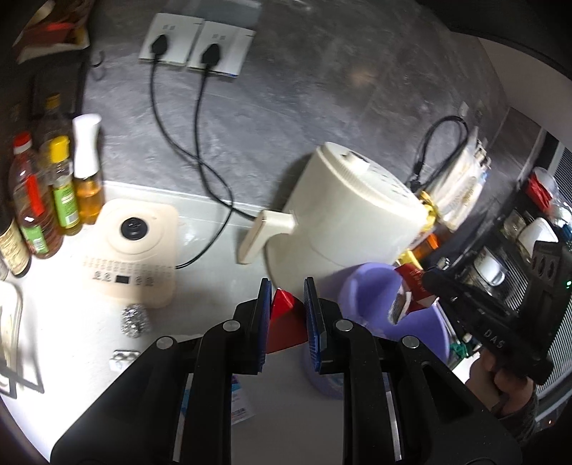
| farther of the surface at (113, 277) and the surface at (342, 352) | The surface at (113, 277) |
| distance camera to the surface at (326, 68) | 31.3 cm |
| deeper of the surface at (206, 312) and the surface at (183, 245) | The surface at (183, 245) |
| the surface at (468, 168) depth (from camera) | 47.2 cm |
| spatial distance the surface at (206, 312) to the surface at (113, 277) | 15.9 cm |
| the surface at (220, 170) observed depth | 41.4 cm |
